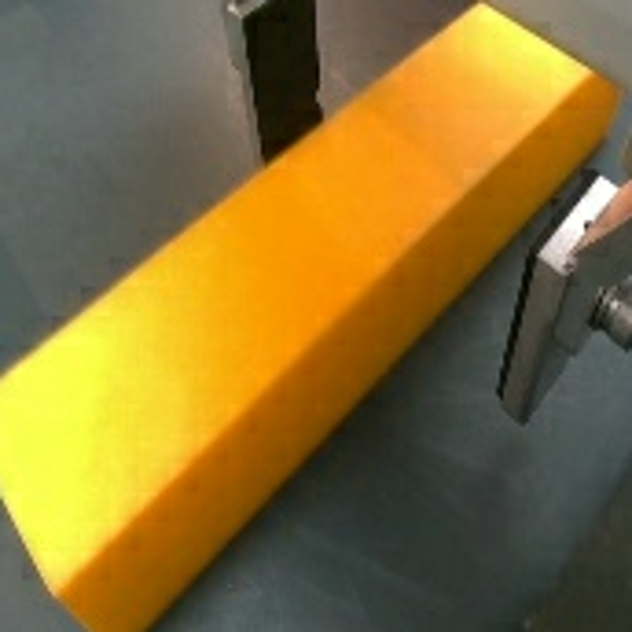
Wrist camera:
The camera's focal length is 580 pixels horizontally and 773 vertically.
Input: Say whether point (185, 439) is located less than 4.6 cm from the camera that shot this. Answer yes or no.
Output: No.
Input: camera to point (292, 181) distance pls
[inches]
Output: 5.6 in.
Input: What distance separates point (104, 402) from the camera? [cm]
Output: 11.5 cm.
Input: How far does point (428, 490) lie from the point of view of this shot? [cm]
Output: 14.3 cm.
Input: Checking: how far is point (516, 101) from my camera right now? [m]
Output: 0.154 m.
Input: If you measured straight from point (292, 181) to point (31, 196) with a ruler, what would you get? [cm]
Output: 9.9 cm.
